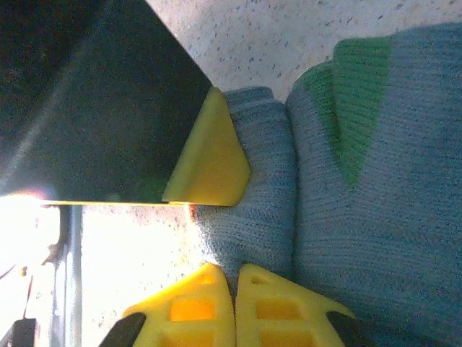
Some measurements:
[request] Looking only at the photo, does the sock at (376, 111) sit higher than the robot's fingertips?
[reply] yes
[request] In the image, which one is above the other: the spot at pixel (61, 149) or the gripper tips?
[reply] the spot at pixel (61, 149)
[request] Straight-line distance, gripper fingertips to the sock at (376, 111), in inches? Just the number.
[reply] 2.6
